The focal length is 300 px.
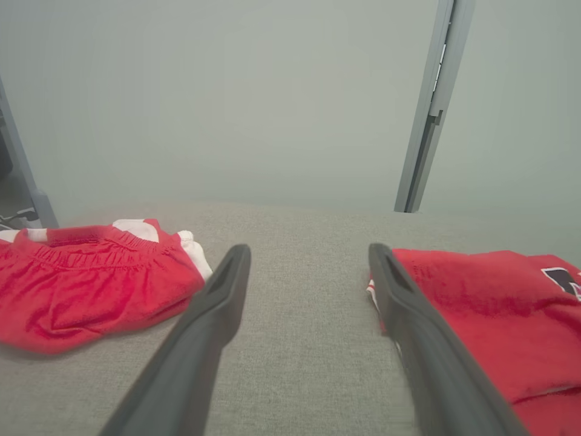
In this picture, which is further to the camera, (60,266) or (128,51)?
(128,51)

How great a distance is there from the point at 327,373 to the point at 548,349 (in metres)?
0.17

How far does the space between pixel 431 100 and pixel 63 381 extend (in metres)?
0.76

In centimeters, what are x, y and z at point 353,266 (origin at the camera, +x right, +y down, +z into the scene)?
(6.8, 5.2, 31.7)

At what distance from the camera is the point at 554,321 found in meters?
0.21

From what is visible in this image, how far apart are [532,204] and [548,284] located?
678 millimetres

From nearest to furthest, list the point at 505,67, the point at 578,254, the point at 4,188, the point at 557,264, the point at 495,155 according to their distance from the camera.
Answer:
1. the point at 557,264
2. the point at 578,254
3. the point at 505,67
4. the point at 495,155
5. the point at 4,188

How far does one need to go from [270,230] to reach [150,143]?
0.50 metres

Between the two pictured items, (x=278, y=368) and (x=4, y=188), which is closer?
(x=278, y=368)

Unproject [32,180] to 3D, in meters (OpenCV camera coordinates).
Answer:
(-0.672, -0.097, 0.810)

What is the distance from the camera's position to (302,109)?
26.90 inches

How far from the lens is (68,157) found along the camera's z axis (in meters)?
0.77

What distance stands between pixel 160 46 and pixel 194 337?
0.74m

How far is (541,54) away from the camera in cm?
58.8

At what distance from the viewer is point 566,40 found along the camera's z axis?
0.57 m

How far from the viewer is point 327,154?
0.72 metres

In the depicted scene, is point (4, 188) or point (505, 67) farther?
point (4, 188)

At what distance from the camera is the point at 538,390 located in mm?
185

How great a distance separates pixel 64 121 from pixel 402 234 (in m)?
0.80

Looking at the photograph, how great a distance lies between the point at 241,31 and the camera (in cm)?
62.5

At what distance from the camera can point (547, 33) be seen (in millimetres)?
571

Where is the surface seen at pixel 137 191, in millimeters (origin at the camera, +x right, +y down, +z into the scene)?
(-394, -67, 802)

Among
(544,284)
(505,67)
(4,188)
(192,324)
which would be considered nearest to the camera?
(192,324)
